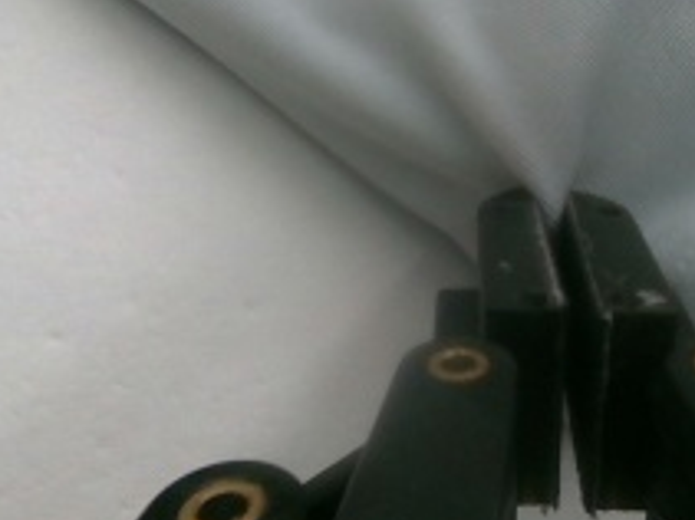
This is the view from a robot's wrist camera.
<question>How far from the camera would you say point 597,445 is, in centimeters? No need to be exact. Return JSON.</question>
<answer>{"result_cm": 7}</answer>
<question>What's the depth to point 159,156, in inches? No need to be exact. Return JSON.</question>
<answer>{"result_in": 5}</answer>
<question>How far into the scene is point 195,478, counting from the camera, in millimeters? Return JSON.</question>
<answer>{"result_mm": 66}</answer>
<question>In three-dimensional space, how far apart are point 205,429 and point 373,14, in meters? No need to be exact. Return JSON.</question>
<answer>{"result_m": 0.07}</answer>
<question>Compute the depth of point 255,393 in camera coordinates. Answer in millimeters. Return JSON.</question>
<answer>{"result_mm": 113}</answer>
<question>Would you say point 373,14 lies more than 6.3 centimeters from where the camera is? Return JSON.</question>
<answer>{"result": true}</answer>
